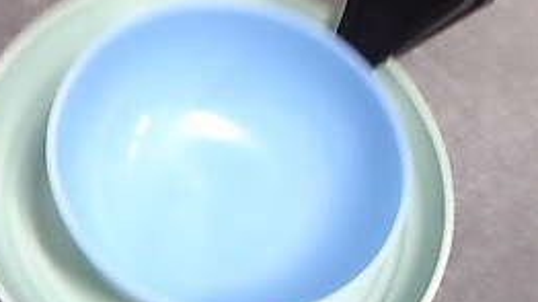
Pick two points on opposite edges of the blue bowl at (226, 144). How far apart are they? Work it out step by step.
True size ≈ 15.0 cm
Opposite edges: (83, 249), (370, 69)
Apparent size = √((370 − 83)² + (249 − 69)²) = 339 px
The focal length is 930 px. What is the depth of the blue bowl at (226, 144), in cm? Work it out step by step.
Depth = focal length × true size ÷ apparent size = 930 × 15.0 ÷ 339 = 41.2 cm
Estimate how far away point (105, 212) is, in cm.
39.1
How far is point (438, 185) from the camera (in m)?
0.43
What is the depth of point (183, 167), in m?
0.42
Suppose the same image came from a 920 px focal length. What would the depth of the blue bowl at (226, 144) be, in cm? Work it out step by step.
Depth = focal length × true size ÷ apparent size = 920 × 15.0 ÷ 339 = 40.7 cm
